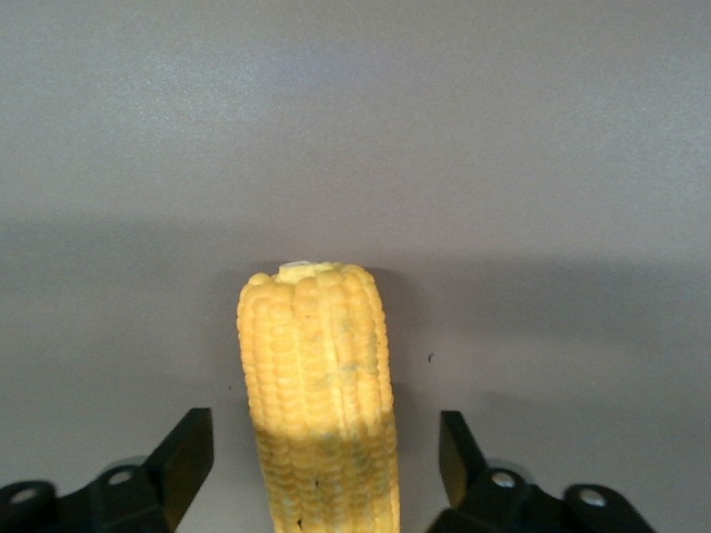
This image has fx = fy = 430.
What distance separates the corn at column 320, row 389 from the camera?
~5 inches

What distance separates pixel column 320, row 106 from the camera?
~6 inches

What distance separates pixel column 668, row 29 from the camera?
~6 inches

What distance separates pixel column 312, row 86 from the camera?
~6 inches

What distance separates pixel column 4, row 223 from the camera?
~7 inches

What distance separates pixel column 74, row 192 from the camera?
~7 inches

